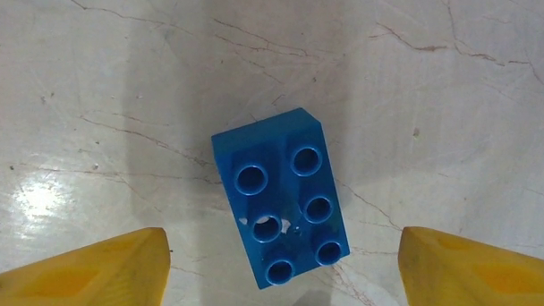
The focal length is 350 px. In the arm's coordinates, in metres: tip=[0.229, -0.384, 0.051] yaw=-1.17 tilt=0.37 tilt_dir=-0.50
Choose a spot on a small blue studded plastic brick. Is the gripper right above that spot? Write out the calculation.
Small blue studded plastic brick: pixel (272, 161)
Where the gripper would land: (274, 230)
Gap right in the image ≈ 0.000 m
Gap up in the image ≈ 0.020 m
Image right, in the arm's axes = (cos(yaw), sin(yaw)) = (cos(-1.17), sin(-1.17)) = (0.390, -0.921)
Image up, in the arm's axes = (-sin(yaw), cos(yaw)) = (0.921, 0.390)
Move = gap right × image right + gap up × image up = 0.000 × (0.390, -0.921) + 0.020 × (0.921, 0.390) = (0.018, 0.008) m
New position = tip + move = (0.229, -0.384) + (0.018, 0.008) = (0.247, -0.376) m
Distance to move = √(0.018² + 0.008²) = 0.01970 m
Lined up (within 0.02 m)? 0.01970 < 0.02, so yes
